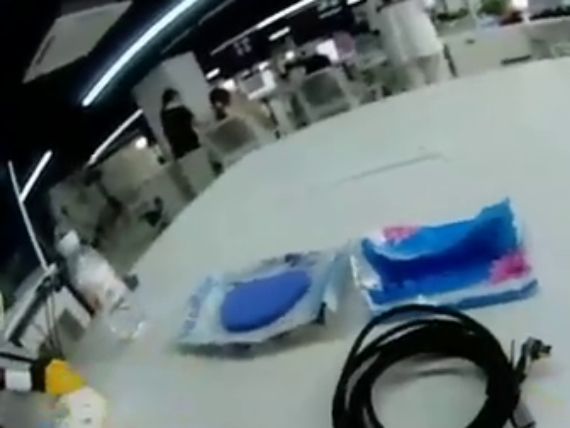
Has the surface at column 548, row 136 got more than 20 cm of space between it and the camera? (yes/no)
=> Yes.
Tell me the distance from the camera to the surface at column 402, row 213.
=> 37.5 cm.
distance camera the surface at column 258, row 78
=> 358.8 cm.
